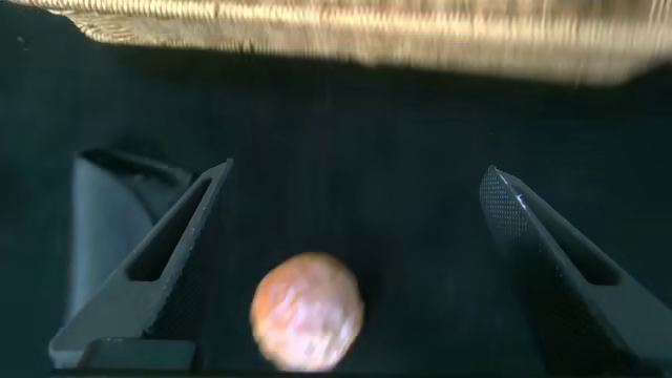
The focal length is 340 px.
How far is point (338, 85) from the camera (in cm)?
23.5
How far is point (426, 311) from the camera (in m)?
0.24
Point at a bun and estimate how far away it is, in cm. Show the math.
Position in the image: (307, 313)
Edges: (250, 312), (363, 312)
Size in pixels = 363 − 250 = 113 px
Real size ≈ 7.6 cm
Distance = focal length × real size ÷ size in pixels = 340 × 7.6 ÷ 113 = 22.9 cm
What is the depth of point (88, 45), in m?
0.24
